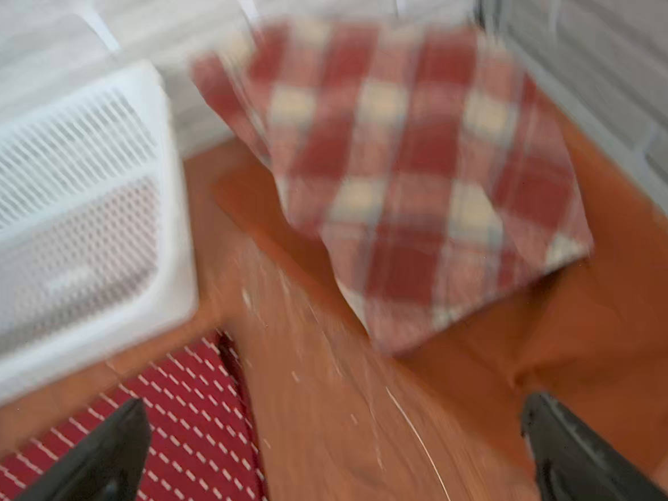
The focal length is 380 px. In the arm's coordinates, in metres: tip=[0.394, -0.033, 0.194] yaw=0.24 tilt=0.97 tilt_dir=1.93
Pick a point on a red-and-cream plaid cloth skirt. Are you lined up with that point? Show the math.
Red-and-cream plaid cloth skirt: pixel (403, 163)
Going straight down, the gripper lands at: (398, 425)
Gap right in the image ≈ 0.016 m
Gap up in the image ≈ 0.182 m
Image right, in the arm's axes = (cos(yaw), sin(yaw)) = (cos(0.24), sin(0.24)) = (0.971, 0.238)
Image up, in the arm's axes = (-sin(yaw), cos(yaw)) = (-0.238, 0.971)
Move = gap right * image right + gap up * image up = 0.016 * (0.971, 0.238) + 0.182 * (-0.238, 0.971) = (-0.028, 0.181) m
New position = tip + move = (0.394, -0.033) + (-0.028, 0.181) = (0.366, 0.148) m
Length of the move = sqrt((-0.028)^2 + 0.181^2) = 0.183 m
Lined up (within 0.02 m)? 0.183 >= 0.02, so no
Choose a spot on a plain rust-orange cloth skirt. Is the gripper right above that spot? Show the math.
Plain rust-orange cloth skirt: pixel (611, 334)
Going straight down, the gripper lands at: (398, 425)
Gap right in the image ≈ 0.151 m
Gap up in the image ≈ 0.053 m
Image right, in the arm's axes = (cos(yaw), sin(yaw)) = (cos(0.24), sin(0.24)) = (0.971, 0.238)
Image up, in the arm's axes = (-sin(yaw), cos(yaw)) = (-0.238, 0.971)
Move = gap right * image right + gap up * image up = 0.151 * (0.971, 0.238) + 0.053 * (-0.238, 0.971) = (0.134, 0.087) m
New position = tip + move = (0.394, -0.033) + (0.134, 0.087) = (0.528, 0.054) m
Length of the move = sqrt(0.134^2 + 0.087^2) = 0.160 m
Lined up (within 0.02 m)? 0.160 >= 0.02, so no
